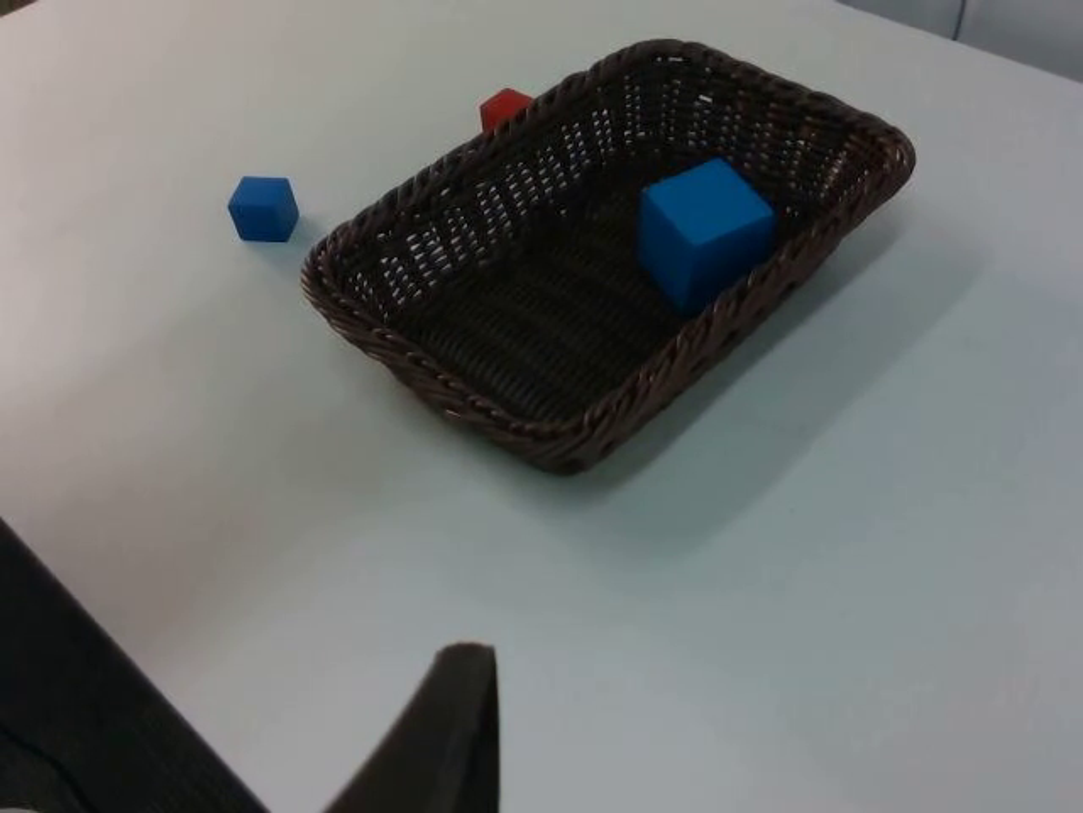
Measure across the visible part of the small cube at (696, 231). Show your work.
Real span ≈ 6.8 cm
Edge pixels: (648, 269), (750, 189)
Span in the image = √((750 - 648)² + (269 - 189)²) = 130 px
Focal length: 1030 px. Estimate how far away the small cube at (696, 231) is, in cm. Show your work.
Distance from the camera = focal length × real span / span in the image = 1030 × 6.8 / 130 = 53.9 cm
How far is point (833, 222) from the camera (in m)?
0.51
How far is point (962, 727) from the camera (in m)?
0.40
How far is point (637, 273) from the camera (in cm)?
57.8
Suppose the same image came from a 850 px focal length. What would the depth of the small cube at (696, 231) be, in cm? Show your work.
Distance from the camera = focal length × real span / span in the image = 850 × 6.8 / 130 = 44.5 cm
